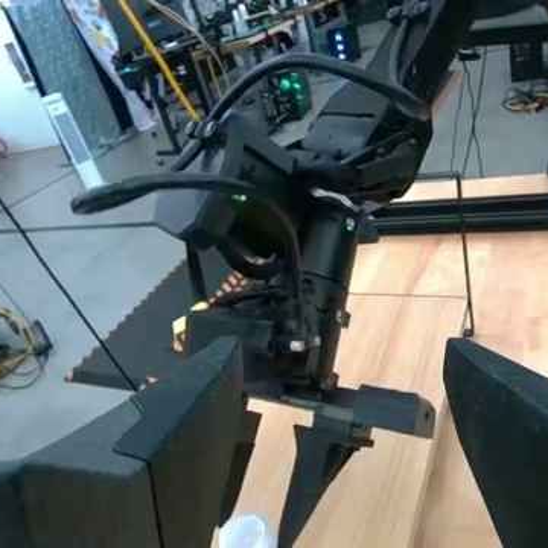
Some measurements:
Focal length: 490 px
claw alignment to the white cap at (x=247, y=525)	Left by 39 millimeters / down by 176 millimeters
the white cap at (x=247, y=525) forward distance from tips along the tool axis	121 millimeters
